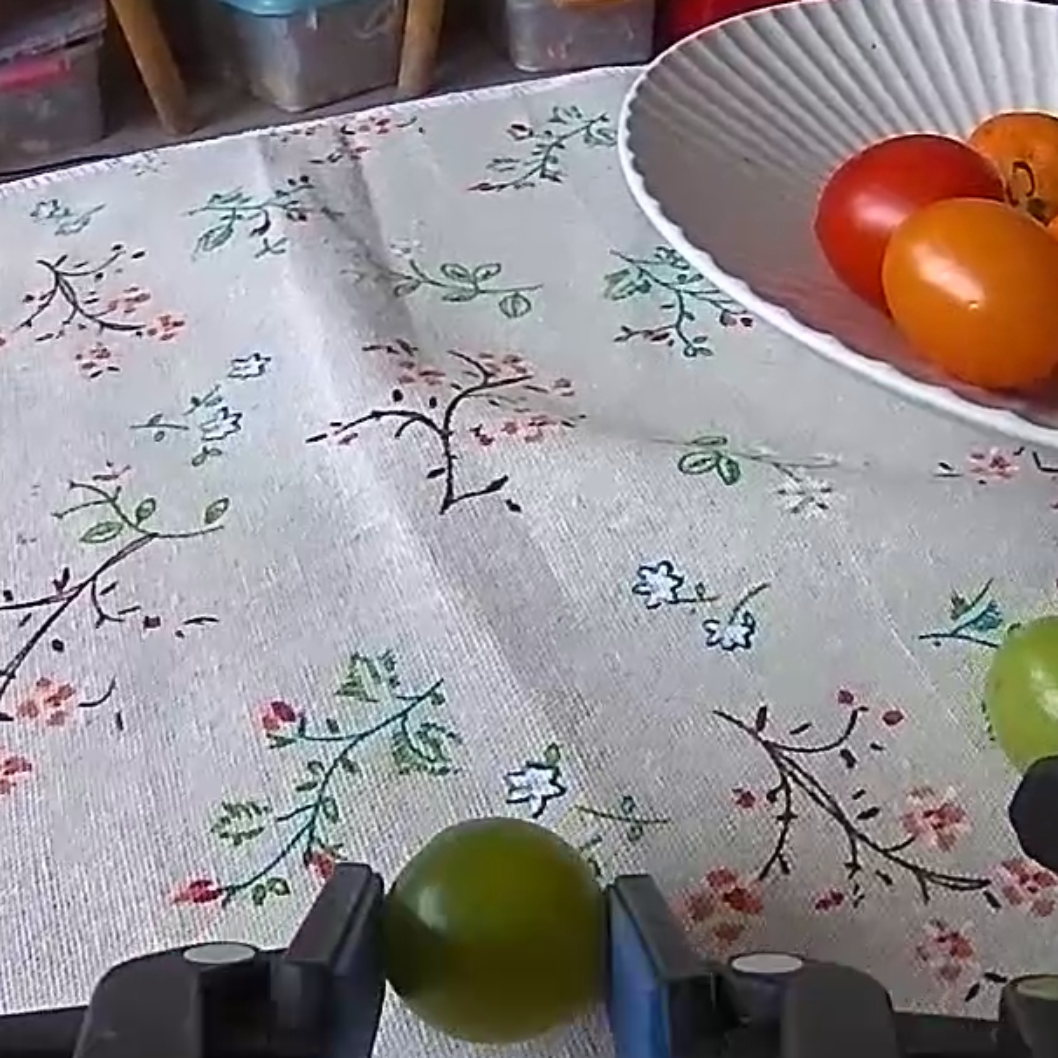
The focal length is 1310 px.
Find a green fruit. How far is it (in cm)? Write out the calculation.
Pixel: (494, 917)
Edges: (493, 819), (493, 1043)
Span in the image = 1043 − 819 = 224 px
True span ≈ 2.7 cm
Depth = focal length × true span / span in the image = 1310 × 2.7 / 224 = 15.8 cm
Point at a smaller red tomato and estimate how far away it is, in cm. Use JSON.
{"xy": [901, 177], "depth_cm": 22.1}
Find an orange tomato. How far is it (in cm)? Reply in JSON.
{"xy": [980, 287], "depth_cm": 19.3}
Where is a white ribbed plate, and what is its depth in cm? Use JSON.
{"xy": [737, 130], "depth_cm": 27.6}
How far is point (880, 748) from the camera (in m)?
0.19
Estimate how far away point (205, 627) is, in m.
0.22
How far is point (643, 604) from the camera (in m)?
0.22
